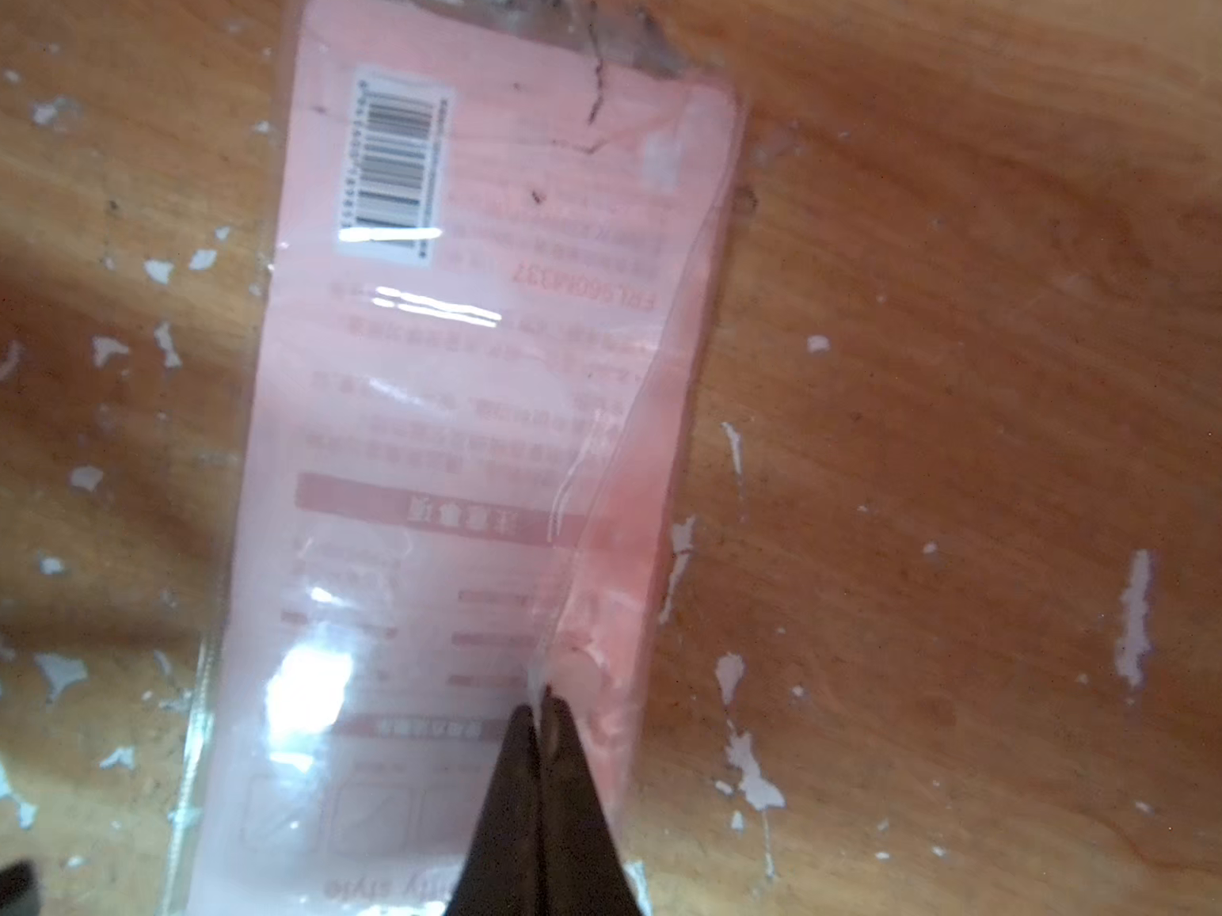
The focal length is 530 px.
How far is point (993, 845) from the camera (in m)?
0.12
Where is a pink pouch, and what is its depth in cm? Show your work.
Pixel: (504, 214)
Endpoints: (249, 437), (667, 500)
Apparent size = sqrt((667 - 249)^2 + (500 - 437)^2) = 423 px
Physical size: about 8.2 cm
Depth = focal length * physical size / apparent size = 530 * 8.2 / 423 = 10.3 cm
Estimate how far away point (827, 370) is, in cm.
11.0
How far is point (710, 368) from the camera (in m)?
0.11
